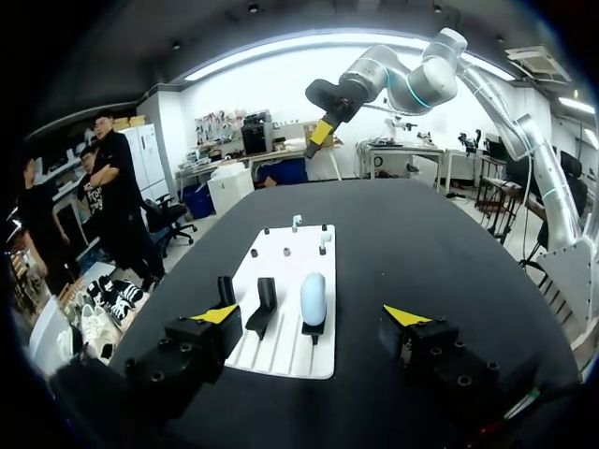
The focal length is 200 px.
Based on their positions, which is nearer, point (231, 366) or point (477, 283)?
point (231, 366)

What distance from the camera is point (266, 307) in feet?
0.71

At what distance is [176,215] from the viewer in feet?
6.87

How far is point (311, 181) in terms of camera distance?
10.546ft

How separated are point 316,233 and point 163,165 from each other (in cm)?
367.7

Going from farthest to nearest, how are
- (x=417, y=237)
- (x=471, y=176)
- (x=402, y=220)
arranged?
(x=471, y=176)
(x=402, y=220)
(x=417, y=237)

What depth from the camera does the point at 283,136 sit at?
8.965 feet

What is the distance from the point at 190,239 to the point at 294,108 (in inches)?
96.76

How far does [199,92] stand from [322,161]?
279.4 centimetres

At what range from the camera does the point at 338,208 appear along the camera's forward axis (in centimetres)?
50.5

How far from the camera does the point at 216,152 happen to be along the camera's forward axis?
2.94 metres

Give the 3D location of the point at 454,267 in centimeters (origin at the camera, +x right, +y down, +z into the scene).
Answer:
(22.7, 5.0, 25.6)

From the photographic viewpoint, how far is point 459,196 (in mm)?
2406

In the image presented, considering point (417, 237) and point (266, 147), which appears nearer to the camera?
point (417, 237)

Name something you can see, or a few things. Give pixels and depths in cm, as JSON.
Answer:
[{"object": "case", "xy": [314, 297], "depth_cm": 18.0}]

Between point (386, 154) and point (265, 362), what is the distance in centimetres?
309.6

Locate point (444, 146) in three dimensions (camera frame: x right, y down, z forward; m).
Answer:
(1.883, -1.286, 2.172)

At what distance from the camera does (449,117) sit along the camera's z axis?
7.360ft
